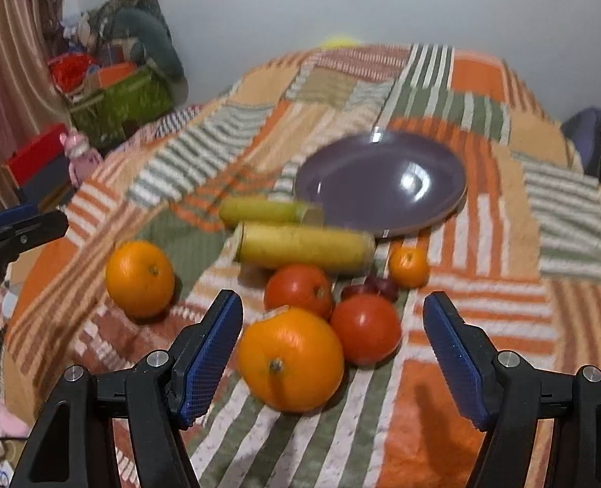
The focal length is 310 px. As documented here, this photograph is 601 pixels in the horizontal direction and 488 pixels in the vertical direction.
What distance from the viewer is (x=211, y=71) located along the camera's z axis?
4.694 ft

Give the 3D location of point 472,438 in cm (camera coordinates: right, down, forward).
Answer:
(9.9, 12.0, 14.0)

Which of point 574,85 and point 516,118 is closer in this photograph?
point 516,118

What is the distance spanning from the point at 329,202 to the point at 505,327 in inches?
8.49

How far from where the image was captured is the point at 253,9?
1139mm

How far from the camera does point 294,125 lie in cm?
46.5

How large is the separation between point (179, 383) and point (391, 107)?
0.510m

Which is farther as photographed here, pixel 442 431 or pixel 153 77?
pixel 153 77

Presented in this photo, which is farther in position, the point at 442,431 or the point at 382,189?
the point at 382,189

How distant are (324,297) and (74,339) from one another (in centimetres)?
26.2

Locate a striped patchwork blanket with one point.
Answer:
(446, 395)

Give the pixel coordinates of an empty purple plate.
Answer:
(381, 183)

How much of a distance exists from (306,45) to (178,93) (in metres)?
0.821

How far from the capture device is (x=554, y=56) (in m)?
0.848

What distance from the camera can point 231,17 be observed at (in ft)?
3.894

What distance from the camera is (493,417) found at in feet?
0.179

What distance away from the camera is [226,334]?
101 mm

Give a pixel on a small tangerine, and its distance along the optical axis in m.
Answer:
(408,267), 0.229 m

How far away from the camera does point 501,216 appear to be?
27.0 cm

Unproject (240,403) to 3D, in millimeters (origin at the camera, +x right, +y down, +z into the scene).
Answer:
(-40, 103, 180)
